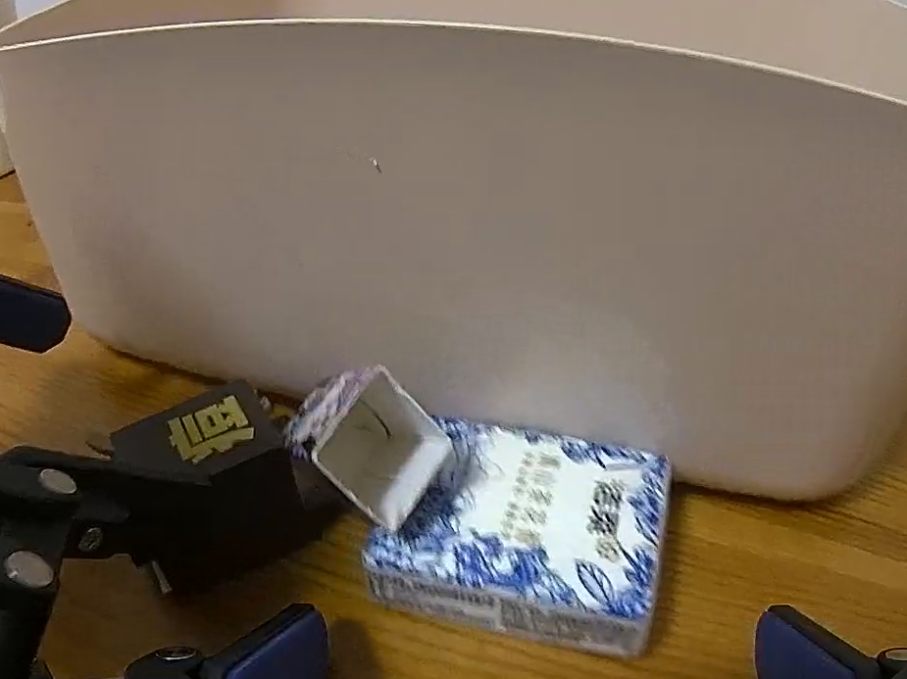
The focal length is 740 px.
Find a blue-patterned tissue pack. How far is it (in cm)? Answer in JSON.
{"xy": [536, 537], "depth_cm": 16.1}
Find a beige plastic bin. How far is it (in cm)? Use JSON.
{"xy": [689, 206], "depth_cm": 13.1}
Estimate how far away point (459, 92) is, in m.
0.122
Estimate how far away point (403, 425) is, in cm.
15.6
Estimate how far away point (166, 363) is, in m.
0.216
